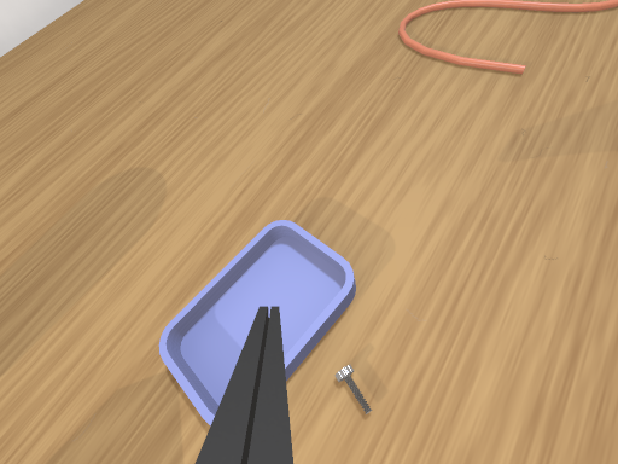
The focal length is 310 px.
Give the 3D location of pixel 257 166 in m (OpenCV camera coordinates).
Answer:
(-0.042, -0.053, 0.248)

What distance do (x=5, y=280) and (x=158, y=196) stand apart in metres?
0.135

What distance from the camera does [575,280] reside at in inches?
6.24

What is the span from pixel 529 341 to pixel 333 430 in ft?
0.344

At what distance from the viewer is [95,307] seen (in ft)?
0.694

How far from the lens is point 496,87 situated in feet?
0.776

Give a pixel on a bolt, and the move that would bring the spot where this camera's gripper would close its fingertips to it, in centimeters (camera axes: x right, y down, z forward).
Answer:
(353, 386), offset (3.4, 4.8, 5.2)

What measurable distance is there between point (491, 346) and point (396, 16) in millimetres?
322

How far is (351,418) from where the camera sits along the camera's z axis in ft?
0.488

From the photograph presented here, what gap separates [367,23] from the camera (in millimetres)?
318

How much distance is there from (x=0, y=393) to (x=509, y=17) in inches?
19.15

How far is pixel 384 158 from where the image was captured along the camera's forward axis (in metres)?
0.224

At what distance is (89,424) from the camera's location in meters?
0.173

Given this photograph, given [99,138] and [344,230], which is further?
[99,138]

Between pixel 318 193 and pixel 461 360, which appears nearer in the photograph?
pixel 461 360

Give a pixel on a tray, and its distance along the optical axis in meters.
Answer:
(235,302), 0.188 meters

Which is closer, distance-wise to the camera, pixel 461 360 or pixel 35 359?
pixel 461 360

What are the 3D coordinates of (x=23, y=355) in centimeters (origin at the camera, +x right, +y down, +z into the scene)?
(-19.1, 8.3, 20.4)

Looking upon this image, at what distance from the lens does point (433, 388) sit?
148 millimetres
